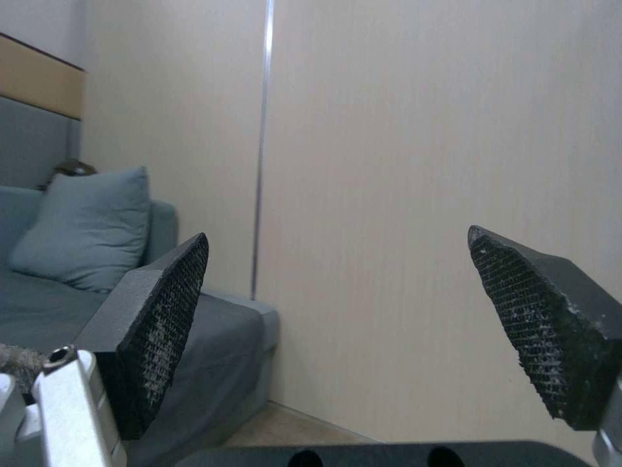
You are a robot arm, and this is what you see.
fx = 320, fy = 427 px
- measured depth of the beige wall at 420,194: 39 inches
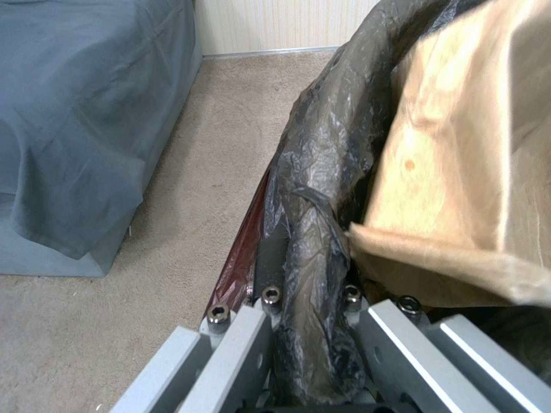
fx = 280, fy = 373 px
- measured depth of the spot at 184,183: 28 inches
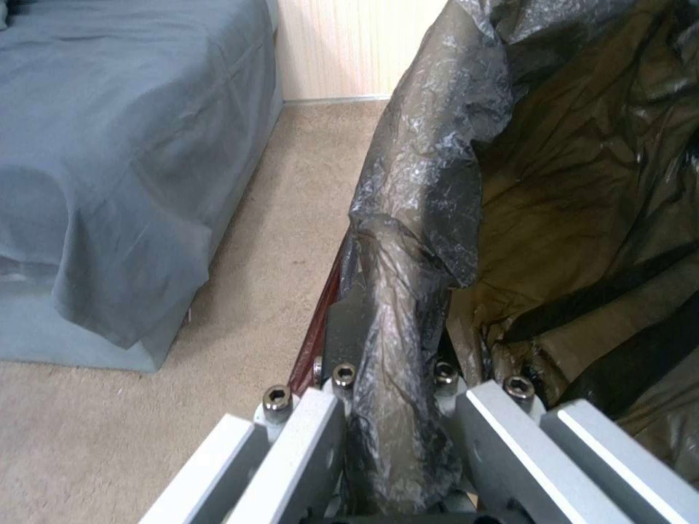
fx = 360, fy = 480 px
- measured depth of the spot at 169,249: 18 inches
